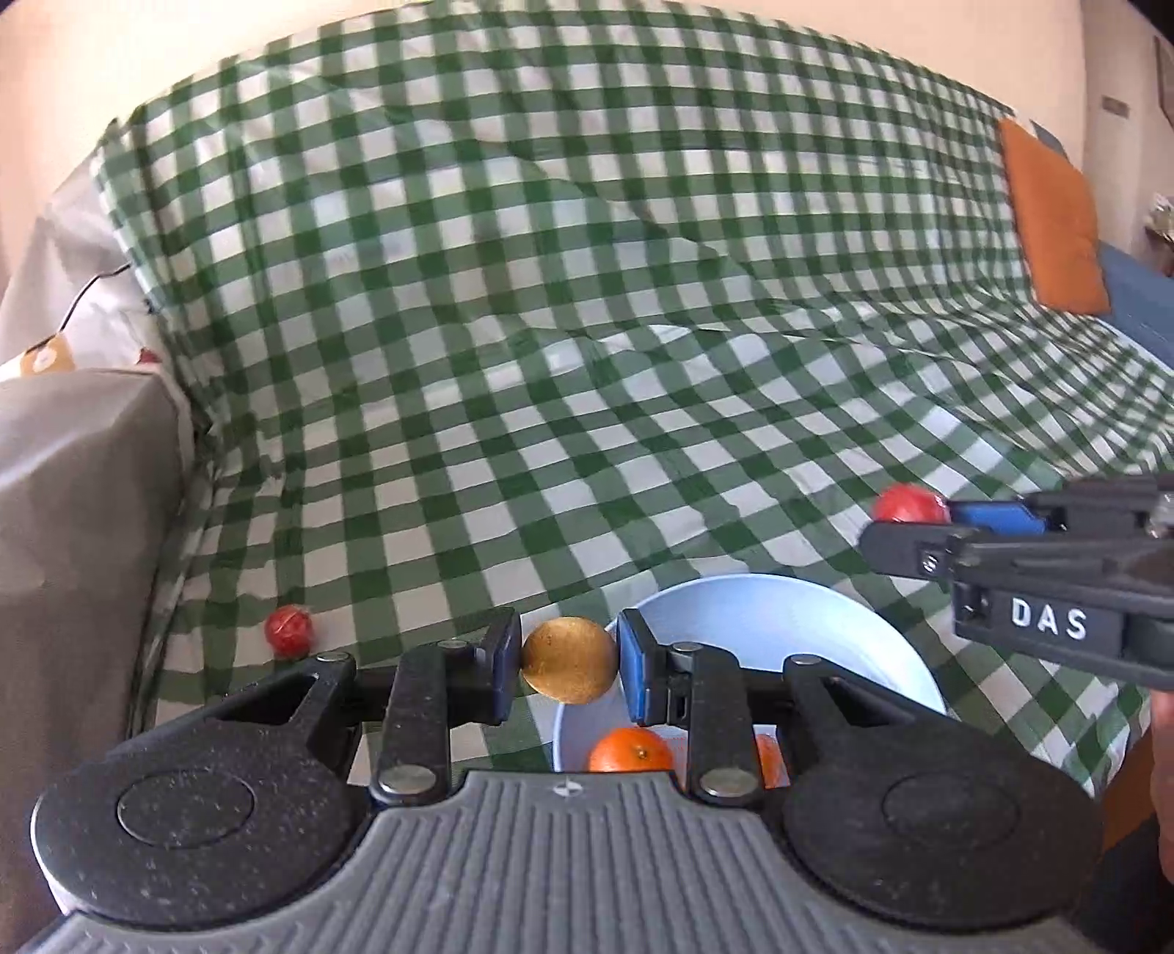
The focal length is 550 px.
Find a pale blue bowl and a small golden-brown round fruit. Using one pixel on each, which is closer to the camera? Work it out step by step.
Pale blue bowl: at (808, 624), depth ≈ 28.8 cm
Small golden-brown round fruit: at (569, 659), depth ≈ 13.5 cm
Compare the depths: 13.5 < 28.8
Closer: small golden-brown round fruit
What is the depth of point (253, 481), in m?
0.436
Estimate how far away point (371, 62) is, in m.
0.417
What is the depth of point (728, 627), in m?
0.298
